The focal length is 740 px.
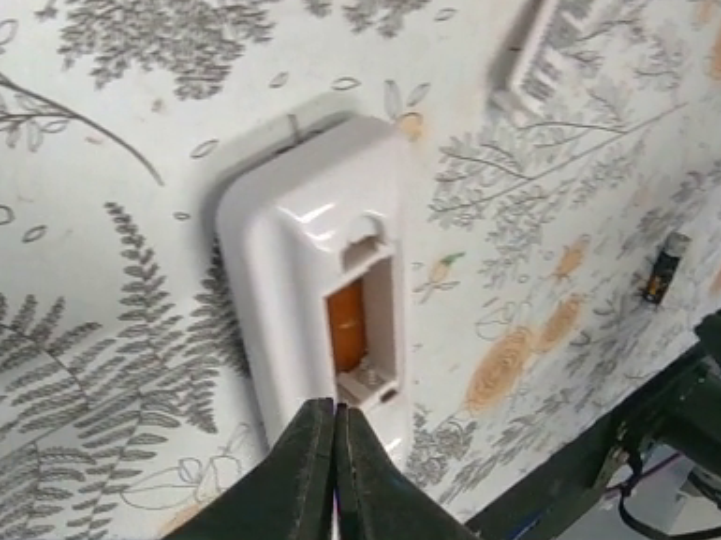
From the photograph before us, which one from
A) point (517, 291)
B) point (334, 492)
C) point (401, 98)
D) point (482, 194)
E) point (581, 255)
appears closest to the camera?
point (334, 492)

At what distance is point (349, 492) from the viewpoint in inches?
3.71

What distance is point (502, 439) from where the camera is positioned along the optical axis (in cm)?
34.7

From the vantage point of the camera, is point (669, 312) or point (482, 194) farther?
point (669, 312)

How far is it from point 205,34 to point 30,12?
0.106ft

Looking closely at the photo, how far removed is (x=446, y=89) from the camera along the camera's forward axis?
0.637ft

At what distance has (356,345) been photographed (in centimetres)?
19.7

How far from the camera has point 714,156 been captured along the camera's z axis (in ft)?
1.184

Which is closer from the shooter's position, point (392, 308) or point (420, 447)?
point (392, 308)

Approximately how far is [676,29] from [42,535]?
0.259m

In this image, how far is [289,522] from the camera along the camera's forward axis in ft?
0.274

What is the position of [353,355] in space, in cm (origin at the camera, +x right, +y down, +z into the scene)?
(-0.2, 2.3, 19.9)

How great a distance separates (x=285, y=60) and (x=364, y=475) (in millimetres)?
90

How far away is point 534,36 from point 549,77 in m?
0.017

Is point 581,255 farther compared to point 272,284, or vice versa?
point 581,255

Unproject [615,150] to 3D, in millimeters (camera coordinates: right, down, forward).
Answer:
(96, -44, 282)

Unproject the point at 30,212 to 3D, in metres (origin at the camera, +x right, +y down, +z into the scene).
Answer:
(-0.058, -0.010, 0.129)

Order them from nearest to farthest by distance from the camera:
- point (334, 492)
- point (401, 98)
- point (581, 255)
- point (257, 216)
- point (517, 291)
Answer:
point (334, 492) < point (257, 216) < point (401, 98) < point (517, 291) < point (581, 255)

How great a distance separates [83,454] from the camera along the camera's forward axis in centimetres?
16.4

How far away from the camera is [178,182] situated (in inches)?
5.85

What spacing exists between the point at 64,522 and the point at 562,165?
0.192 metres

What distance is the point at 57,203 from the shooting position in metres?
0.132

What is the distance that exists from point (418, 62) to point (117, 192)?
8.1 centimetres
